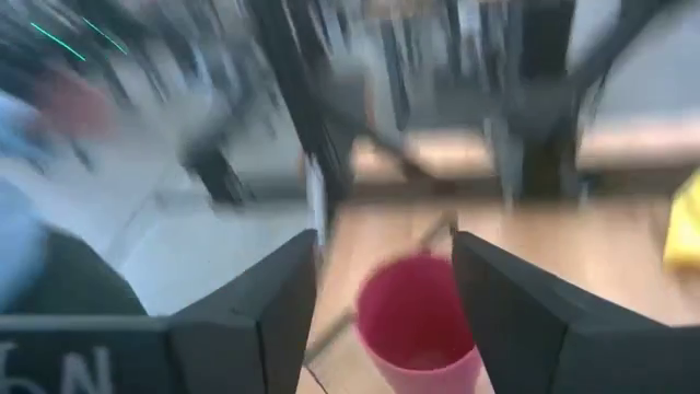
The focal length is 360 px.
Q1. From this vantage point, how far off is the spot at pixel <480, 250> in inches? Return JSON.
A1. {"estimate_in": 3.5}

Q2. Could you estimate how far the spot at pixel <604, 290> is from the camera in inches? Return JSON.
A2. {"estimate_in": 17.2}

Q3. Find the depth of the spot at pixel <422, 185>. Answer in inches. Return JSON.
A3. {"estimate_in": 24.6}

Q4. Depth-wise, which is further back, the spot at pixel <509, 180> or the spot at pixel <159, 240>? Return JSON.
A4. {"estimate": "spot at pixel <159, 240>"}

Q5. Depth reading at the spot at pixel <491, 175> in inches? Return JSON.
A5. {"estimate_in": 22.9}

